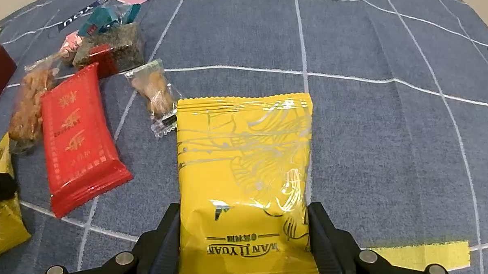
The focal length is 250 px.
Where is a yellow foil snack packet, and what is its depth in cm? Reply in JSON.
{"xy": [242, 150], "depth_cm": 11.9}
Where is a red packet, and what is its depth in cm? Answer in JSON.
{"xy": [83, 164], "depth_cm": 13.2}
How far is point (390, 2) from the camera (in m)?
0.235
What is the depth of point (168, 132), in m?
0.152
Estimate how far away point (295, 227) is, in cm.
10.5
